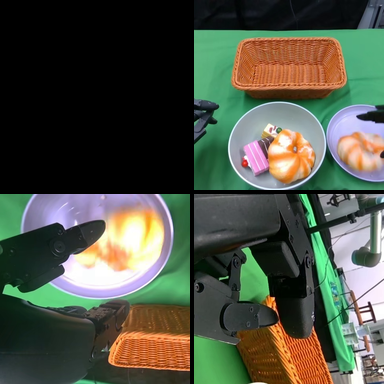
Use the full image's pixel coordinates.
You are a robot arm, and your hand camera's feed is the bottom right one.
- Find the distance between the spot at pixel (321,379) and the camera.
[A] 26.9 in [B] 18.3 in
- B
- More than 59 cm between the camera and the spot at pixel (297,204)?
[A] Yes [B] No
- A
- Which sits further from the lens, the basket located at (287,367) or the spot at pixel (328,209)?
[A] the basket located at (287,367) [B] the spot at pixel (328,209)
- B
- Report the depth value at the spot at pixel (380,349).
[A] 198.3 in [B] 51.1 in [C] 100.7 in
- B
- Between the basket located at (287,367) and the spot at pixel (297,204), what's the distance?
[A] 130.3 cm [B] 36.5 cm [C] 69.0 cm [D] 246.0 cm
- C
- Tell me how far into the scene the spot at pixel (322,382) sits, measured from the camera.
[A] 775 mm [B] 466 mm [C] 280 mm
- B
